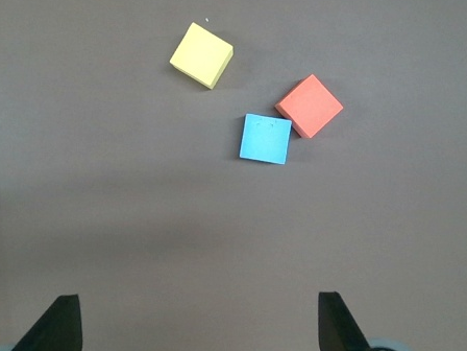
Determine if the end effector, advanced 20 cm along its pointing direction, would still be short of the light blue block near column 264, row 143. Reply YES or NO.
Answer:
YES.
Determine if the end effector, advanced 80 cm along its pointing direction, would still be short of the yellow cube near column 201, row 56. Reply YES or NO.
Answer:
NO.
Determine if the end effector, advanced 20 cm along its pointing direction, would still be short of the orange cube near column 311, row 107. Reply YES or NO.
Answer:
YES.
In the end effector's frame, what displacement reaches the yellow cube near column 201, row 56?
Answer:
Left by 1.8 cm / up by 14.2 cm / forward by 38.0 cm.
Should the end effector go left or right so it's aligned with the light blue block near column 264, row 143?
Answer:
Right.
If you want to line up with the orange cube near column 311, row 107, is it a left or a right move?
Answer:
Right.
